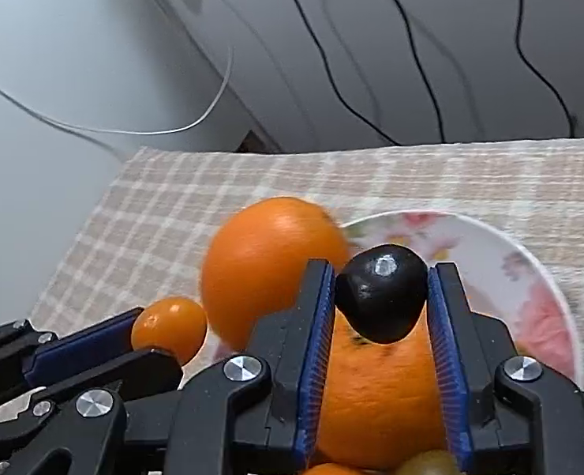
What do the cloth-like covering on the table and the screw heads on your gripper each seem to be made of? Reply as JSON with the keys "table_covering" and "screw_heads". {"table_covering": "woven fabric or a fabric-look material", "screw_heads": "metal"}
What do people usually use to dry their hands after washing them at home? A hand towel
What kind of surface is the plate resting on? The plate is resting on a table with a beige and white checked covering.
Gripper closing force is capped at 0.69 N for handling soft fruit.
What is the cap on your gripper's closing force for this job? My gripper's closing force is capped at 0.69 N.
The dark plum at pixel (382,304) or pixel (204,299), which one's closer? dark plum at pixel (382,304)
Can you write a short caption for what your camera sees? A robot gripper holds a dark, round fruit above a plate with orange fruit.
